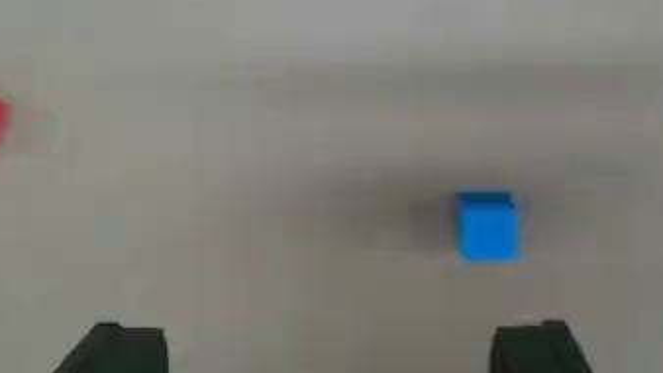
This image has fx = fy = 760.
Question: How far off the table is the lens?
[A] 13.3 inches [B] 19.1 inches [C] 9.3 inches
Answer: [B] 19.1 inches

